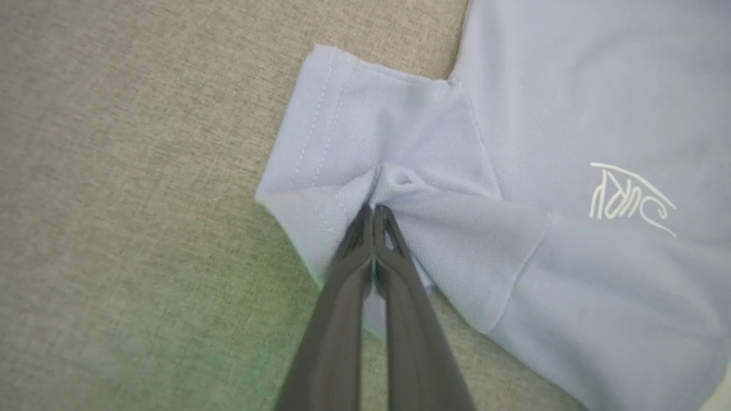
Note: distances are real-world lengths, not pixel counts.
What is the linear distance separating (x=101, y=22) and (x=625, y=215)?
248mm

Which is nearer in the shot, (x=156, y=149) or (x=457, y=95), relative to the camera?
(x=156, y=149)

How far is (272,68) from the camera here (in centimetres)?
11.3

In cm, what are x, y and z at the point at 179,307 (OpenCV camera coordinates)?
(-6.2, 3.8, 9.1)

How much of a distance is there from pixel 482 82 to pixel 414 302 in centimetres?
11.1

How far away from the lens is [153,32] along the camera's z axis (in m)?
0.106

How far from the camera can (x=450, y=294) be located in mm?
107

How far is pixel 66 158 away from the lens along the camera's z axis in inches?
3.60

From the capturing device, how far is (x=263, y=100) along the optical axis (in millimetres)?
109

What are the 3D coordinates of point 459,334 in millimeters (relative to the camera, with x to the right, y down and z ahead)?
(38, 55, 109)

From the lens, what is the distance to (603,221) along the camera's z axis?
13.0 centimetres

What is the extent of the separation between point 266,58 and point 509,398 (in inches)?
6.62

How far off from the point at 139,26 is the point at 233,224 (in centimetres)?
8.9

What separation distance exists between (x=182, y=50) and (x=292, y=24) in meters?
0.045

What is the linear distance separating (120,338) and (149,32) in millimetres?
113

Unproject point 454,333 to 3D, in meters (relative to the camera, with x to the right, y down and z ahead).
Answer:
(0.036, 0.055, 0.108)

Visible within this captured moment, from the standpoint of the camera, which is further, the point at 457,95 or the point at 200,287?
the point at 457,95

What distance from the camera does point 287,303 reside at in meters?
0.097

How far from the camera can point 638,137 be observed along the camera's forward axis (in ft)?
0.479

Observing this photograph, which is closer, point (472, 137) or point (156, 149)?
point (156, 149)

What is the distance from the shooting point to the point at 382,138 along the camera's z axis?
0.116 metres
